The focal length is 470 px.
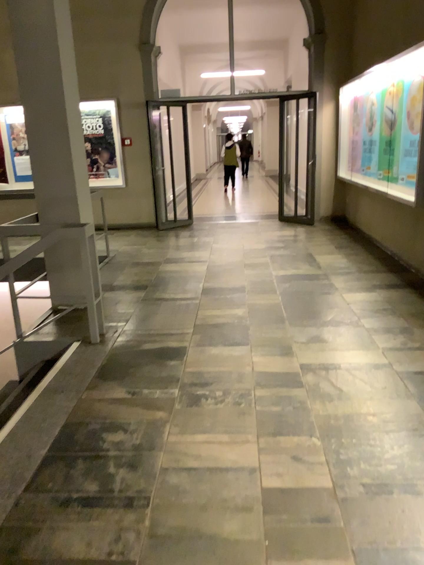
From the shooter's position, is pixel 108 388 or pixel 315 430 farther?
pixel 108 388

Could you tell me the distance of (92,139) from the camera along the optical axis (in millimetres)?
4422

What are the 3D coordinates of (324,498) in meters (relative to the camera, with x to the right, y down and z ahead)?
(0.46, 0.90, 1.90)

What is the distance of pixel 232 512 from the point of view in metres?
1.85

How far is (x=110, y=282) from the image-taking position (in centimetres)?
489

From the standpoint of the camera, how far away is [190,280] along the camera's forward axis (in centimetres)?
492

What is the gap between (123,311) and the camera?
4.14 m

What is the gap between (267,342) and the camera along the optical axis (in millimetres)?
3445

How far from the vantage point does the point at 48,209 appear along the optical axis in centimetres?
409

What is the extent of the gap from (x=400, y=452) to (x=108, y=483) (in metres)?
1.34

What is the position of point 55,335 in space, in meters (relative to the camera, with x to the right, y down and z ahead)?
(-1.21, 0.46, 3.61)

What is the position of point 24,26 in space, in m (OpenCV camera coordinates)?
(-1.48, -1.99, 3.71)

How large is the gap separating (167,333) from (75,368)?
0.80 meters

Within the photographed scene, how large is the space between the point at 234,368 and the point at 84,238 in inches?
58.8

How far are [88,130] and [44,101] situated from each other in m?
0.54

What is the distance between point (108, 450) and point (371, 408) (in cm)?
140

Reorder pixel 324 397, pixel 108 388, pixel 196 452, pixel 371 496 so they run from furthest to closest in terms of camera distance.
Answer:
pixel 108 388, pixel 324 397, pixel 196 452, pixel 371 496

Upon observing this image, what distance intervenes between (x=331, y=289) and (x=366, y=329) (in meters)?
0.98

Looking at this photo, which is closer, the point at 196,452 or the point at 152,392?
the point at 196,452

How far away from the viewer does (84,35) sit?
4.34 meters

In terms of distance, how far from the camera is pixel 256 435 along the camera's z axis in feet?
7.66

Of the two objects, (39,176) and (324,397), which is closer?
(324,397)

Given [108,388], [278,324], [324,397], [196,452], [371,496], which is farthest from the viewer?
[278,324]
